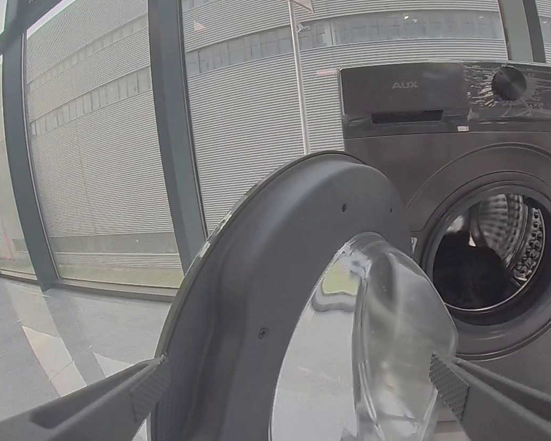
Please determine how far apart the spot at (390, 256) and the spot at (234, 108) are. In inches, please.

Close to 41.3 inches.

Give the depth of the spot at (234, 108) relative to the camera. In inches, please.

The depth is 44.9 inches.

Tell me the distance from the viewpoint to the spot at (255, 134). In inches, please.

The camera is 45.1 inches from the spot at (255, 134).

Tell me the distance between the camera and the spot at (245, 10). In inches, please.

It's about 39.9 inches away.

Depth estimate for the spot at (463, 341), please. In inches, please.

That's 19.0 inches.

